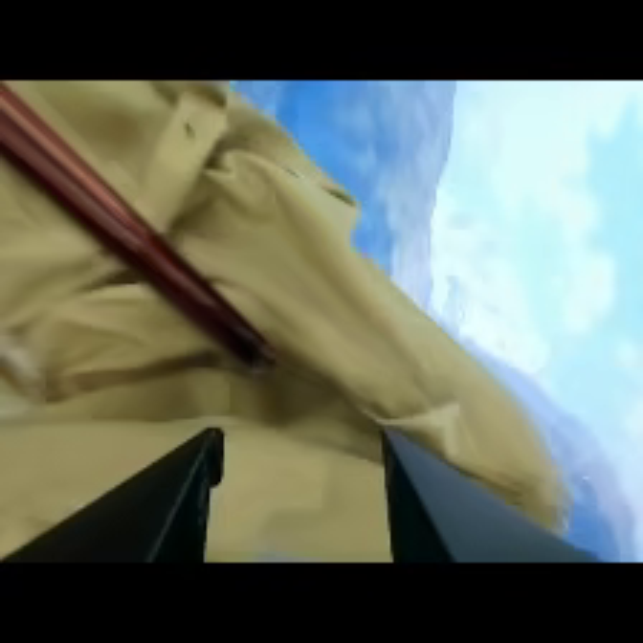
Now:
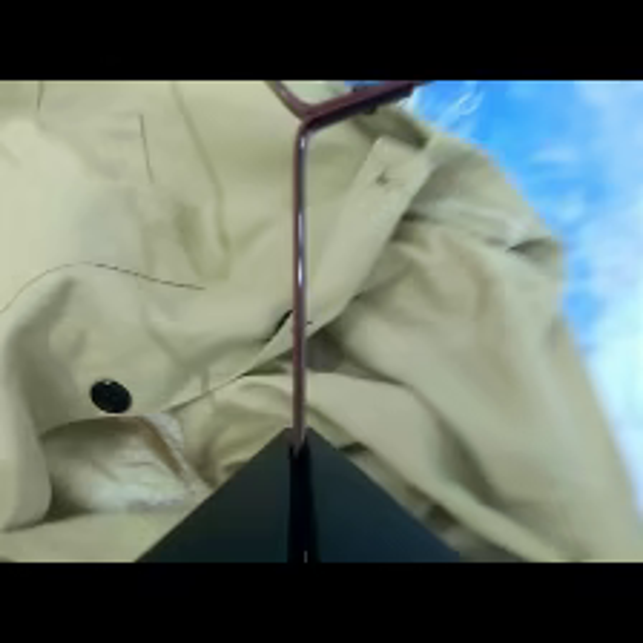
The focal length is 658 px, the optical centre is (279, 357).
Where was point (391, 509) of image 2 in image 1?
on the gripper
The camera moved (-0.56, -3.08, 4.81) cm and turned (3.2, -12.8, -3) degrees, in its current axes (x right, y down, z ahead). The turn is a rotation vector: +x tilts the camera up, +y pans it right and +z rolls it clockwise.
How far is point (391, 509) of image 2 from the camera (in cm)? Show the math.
Same point in image 1: it moves with the camera, so can't triangulate
Depth by eye ≈ 11.9 cm
